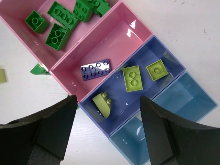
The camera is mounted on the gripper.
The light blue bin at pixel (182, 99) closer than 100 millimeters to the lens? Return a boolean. False
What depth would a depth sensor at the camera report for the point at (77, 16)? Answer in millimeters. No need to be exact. 266 millimeters.
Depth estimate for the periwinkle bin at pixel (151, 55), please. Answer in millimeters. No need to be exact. 274 millimeters.
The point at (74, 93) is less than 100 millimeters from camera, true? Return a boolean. False
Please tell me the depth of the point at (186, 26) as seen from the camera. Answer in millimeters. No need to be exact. 271 millimeters.
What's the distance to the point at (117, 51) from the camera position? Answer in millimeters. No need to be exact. 281 millimeters.
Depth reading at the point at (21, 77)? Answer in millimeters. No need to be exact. 308 millimeters.
